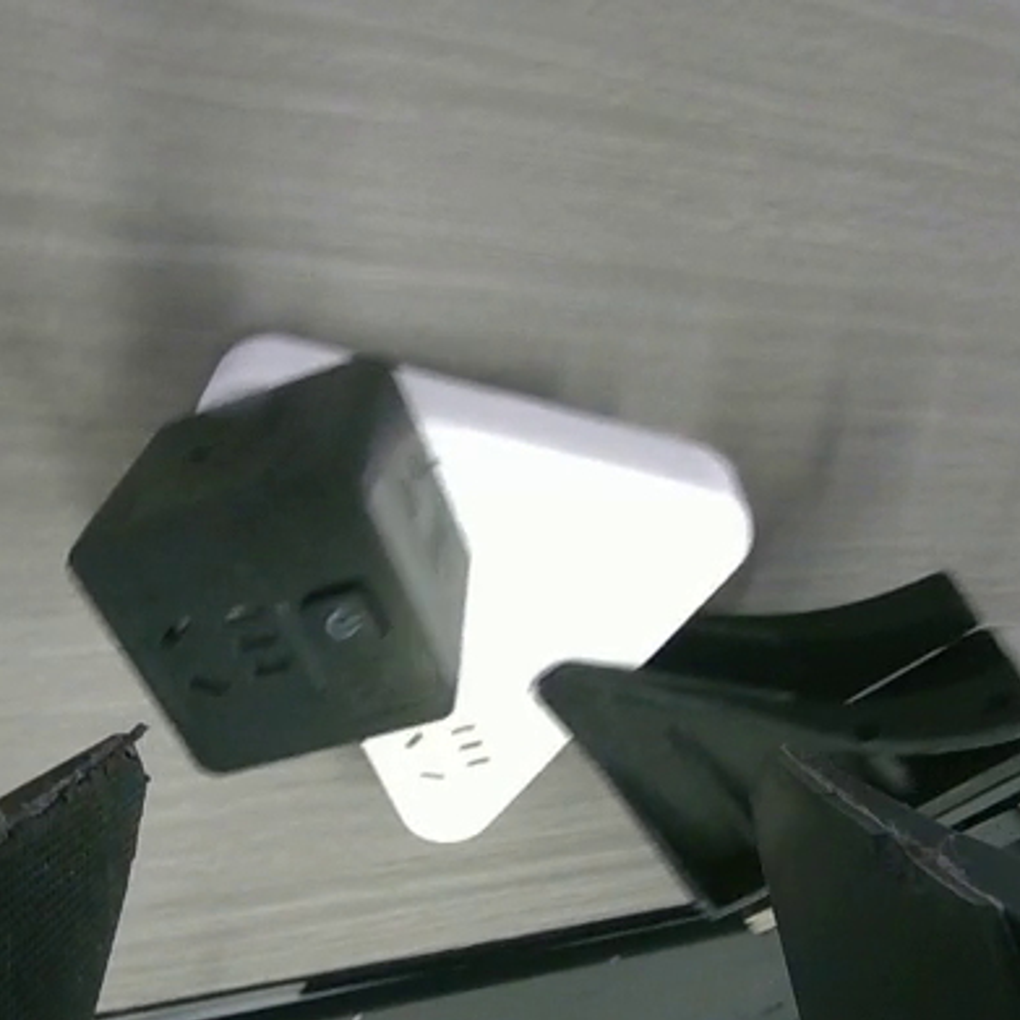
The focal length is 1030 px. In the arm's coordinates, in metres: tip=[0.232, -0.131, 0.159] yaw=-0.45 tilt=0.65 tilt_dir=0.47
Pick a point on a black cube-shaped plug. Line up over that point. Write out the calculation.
Black cube-shaped plug: pixel (272, 562)
Going straight down, the gripper lands at: (342, 638)
Error right in the picture ≈ -0.011 m
Error up in the picture ≈ 0.016 m
Picture right, in the arm's axes = (cos(yaw), sin(yaw)) = (cos(-0.45), sin(-0.45)) = (0.900, -0.435)
Picture up, in the arm's axes = (-sin(yaw), cos(yaw)) = (0.435, 0.900)
Move = error right · picture right + error up · picture up = -0.011 · (0.900, -0.435) + 0.016 · (0.435, 0.900) = (-0.003, 0.019) m
Target = tip + move = (0.232, -0.131) + (-0.003, 0.019) = (0.229, -0.112) m
Length of the move = √((-0.003)² + 0.019²) = 0.019 m
Already lined up (within 0.02 m)? 0.019 < 0.02, so yes
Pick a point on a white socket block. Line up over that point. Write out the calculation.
White socket block: pixel (601, 523)
Going straight down, the gripper lands at: (342, 638)
Error right in the picture ≈ 0.076 m
Error up in the picture ≈ 0.007 m
Picture right, in the arm's axes = (cos(yaw), sin(yaw)) = (cos(-0.45), sin(-0.45)) = (0.900, -0.435)
Picture up, in the arm's axes = (-sin(yaw), cos(yaw)) = (0.435, 0.900)
Move = error right · picture right + error up · picture up = 0.076 · (0.900, -0.435) + 0.007 · (0.435, 0.900) = (0.071, -0.027) m
Target = tip + move = (0.232, -0.131) + (0.071, -0.027) = (0.303, -0.158) m
Length of the move = √(0.071² + (-0.027)²) = 0.076 m
Already lined up (within 0.02 m)? 0.076 ≥ 0.02, so no
